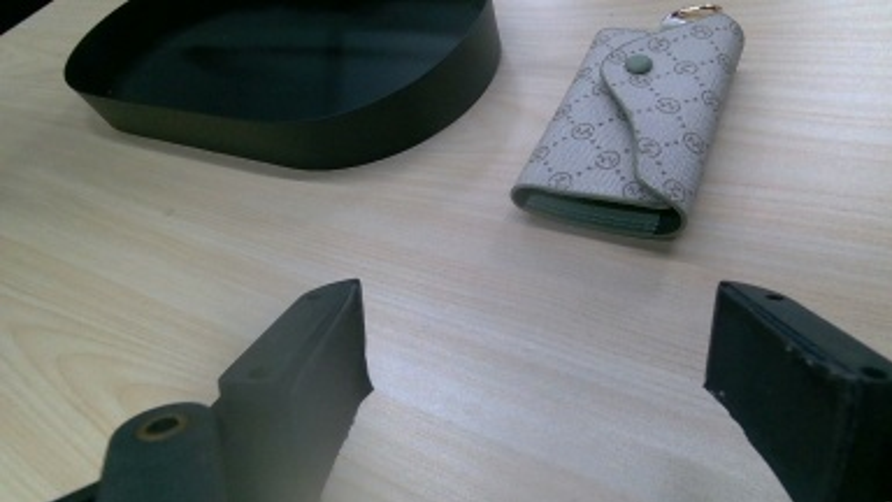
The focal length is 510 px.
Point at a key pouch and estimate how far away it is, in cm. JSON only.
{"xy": [609, 177], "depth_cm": 17.6}
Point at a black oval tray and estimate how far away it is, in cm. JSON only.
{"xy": [305, 84], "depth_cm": 29.2}
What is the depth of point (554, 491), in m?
0.14
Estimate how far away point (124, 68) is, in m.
0.36
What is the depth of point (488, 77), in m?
0.25
